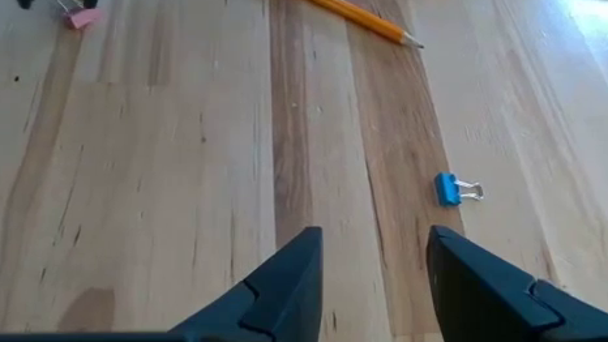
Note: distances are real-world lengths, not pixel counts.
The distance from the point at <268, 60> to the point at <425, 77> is 9 cm.
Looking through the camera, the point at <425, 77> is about 24 cm away.
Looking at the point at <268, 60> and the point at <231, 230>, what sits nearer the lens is the point at <231, 230>.
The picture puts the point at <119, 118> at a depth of 19 cm.
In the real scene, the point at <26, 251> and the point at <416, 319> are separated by 15 cm, point to point.
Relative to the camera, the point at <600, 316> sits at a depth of 6 cm.
